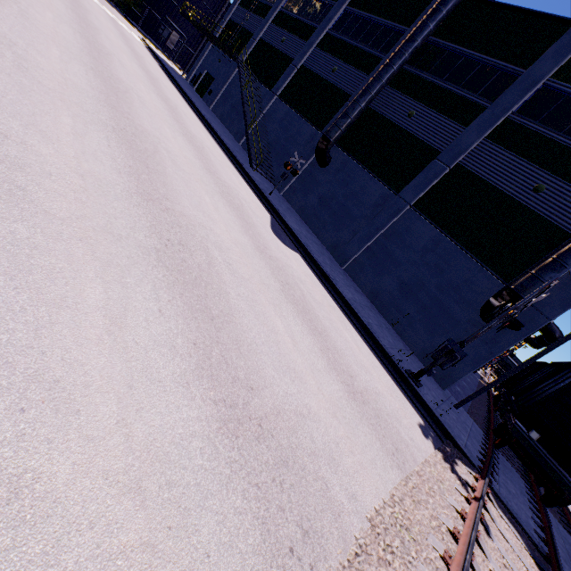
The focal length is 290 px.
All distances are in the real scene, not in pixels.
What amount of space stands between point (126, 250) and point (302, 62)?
2556 cm

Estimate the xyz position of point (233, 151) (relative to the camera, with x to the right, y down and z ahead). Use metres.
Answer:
(-3.52, -9.06, 19.27)

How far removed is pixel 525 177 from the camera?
12758 mm

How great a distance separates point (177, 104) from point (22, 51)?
12.4 meters

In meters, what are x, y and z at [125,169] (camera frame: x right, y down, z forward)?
(-3.57, -2.60, 6.36)

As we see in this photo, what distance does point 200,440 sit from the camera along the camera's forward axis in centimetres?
305

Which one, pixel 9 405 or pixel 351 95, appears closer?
pixel 9 405

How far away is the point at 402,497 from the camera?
195 inches

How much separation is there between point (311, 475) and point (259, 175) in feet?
63.3

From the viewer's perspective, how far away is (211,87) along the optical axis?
99.9 ft

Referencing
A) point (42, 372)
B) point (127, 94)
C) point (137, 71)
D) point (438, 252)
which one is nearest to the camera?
point (42, 372)

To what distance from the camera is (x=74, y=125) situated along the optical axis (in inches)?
241

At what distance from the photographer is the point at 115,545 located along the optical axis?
6.64 ft

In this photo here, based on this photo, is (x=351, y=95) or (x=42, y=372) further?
(x=351, y=95)

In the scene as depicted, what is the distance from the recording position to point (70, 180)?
15.3 ft

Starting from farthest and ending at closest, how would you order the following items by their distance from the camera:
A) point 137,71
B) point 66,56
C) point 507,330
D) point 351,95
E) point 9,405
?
point 351,95 > point 137,71 > point 507,330 > point 66,56 > point 9,405

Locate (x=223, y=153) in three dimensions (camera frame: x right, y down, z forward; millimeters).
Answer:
(-3763, -7987, 17328)

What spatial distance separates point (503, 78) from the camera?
46.7 ft

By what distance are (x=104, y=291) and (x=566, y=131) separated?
59.6ft

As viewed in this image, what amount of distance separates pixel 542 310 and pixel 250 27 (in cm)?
3456

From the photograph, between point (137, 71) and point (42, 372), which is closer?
point (42, 372)

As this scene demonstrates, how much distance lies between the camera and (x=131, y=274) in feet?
13.5

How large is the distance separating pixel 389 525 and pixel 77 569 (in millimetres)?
4073
